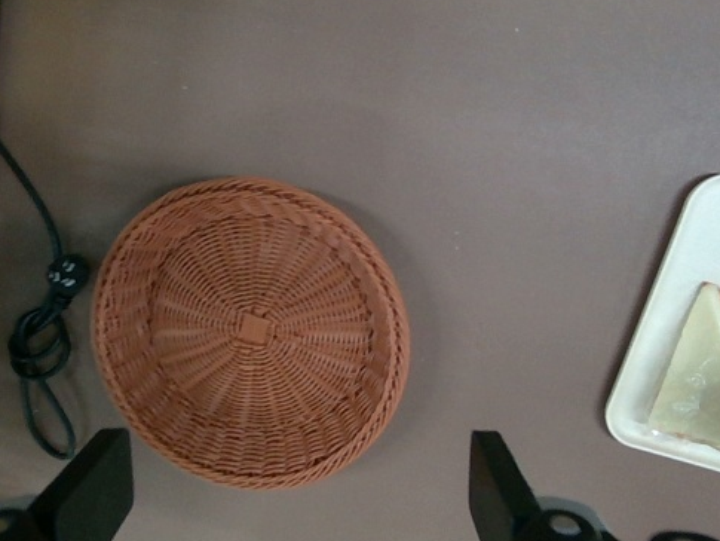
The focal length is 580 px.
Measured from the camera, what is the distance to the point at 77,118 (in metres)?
0.54

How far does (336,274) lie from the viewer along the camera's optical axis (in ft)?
1.76

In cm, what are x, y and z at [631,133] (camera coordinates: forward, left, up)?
(50.1, -23.7, 12.0)

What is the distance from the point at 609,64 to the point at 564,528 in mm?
480

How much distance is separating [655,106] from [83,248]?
21.62 inches

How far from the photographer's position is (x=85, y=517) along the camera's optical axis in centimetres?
12.2

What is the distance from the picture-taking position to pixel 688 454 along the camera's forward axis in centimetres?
55.9

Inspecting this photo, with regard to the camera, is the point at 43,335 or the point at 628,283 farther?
the point at 43,335

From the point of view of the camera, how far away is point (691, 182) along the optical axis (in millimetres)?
507

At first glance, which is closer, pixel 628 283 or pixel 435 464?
pixel 628 283

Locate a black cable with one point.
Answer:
(40,333)

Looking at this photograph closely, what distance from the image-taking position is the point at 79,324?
0.59 m

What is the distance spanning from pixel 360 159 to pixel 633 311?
28.8cm

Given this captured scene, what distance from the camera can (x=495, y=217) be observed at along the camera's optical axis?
1.731ft

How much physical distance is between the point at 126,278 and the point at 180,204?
9.6cm

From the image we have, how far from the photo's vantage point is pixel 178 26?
1.682 ft

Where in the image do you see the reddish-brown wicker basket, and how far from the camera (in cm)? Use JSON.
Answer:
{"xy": [251, 329], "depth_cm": 55.2}

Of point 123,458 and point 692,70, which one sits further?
point 692,70

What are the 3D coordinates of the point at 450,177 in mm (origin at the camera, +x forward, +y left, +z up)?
(523, -82, 85)
